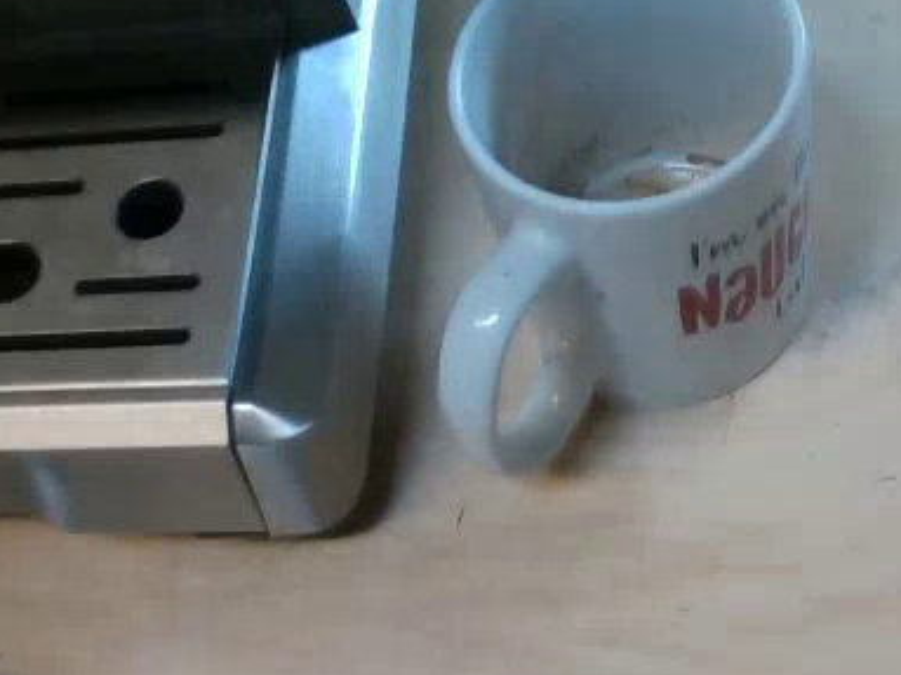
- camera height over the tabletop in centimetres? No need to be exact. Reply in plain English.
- The lens's height over the tabletop is 36 cm.
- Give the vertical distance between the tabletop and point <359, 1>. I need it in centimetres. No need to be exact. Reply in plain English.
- Measured up from the tabletop, point <359, 1> is at 6 cm.
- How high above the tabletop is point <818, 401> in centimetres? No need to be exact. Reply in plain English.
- Measured up from the tabletop, point <818, 401> is at 0 cm.
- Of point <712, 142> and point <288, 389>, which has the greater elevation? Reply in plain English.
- Of point <712, 142> and point <288, 389>, point <288, 389> is higher.
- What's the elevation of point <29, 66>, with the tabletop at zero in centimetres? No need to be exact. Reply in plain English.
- Relative to the tabletop, the height of point <29, 66> is 6 cm.
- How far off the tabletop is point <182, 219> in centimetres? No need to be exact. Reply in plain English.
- Relative to the tabletop, the height of point <182, 219> is 6 cm.
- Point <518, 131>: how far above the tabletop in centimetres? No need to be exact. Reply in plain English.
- Relative to the tabletop, the height of point <518, 131> is 6 cm.
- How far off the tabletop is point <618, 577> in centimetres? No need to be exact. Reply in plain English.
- Point <618, 577> is 0 cm above the tabletop.
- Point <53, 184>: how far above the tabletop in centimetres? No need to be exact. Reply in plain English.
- Relative to the tabletop, the height of point <53, 184> is 6 cm.
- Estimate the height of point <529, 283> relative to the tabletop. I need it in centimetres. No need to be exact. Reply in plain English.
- Measured up from the tabletop, point <529, 283> is at 8 cm.
